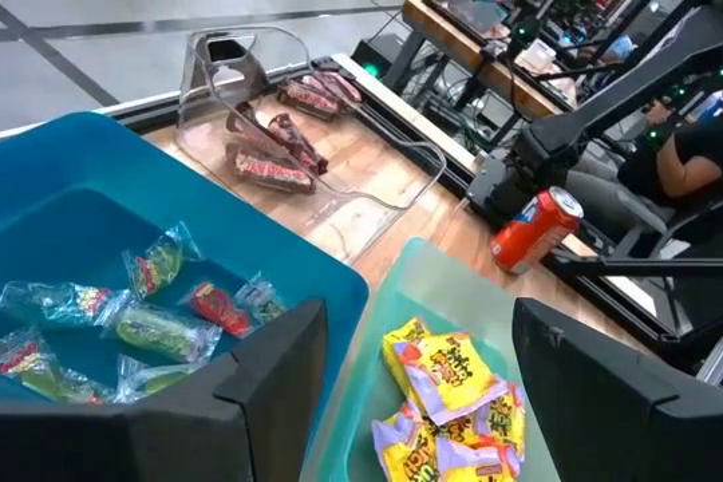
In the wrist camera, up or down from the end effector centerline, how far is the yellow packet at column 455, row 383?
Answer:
down 19 cm
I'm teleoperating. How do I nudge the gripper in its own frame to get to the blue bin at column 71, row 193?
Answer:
left 26 cm, down 2 cm and forward 23 cm
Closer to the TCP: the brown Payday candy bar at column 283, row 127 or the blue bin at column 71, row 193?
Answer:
the blue bin
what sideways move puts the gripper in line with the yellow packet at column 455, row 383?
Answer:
right 5 cm
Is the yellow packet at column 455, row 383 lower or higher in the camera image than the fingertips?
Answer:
lower
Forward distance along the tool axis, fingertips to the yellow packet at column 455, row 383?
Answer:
about 22 cm
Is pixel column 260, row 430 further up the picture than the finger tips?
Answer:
no
